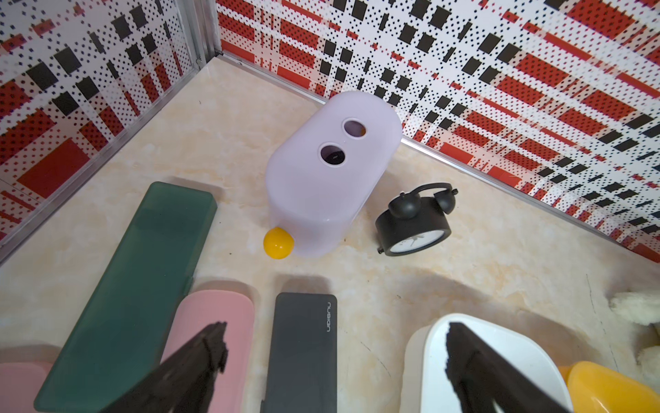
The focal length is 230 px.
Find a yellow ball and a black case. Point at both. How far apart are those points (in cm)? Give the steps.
Yellow ball: at (278, 241), depth ≈ 23.1 cm
Black case: at (301, 384), depth ≈ 22.1 cm
Difference in the image plane ≈ 12.9 cm
Depth difference = 23.1 − 22.1 = 1.0 cm
Total distance = √(difference in the image plane² + depth difference²) = √(12.9² + 1.0²) = 12.9 cm
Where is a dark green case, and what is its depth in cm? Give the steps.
Position in the image: (111, 353)
Edges: (96, 287), (169, 326)
Span in pixels = √((169 − 96)² + (326 − 287)²) = 83 px
Physical span ≈ 7.4 cm
Depth = focal length × physical span / span in pixels = 230 × 7.4 / 83 = 20.5 cm
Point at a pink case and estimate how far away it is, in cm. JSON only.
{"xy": [207, 307], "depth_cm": 24.0}
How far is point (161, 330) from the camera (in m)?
0.22
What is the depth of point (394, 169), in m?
0.40
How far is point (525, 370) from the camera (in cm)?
26.7
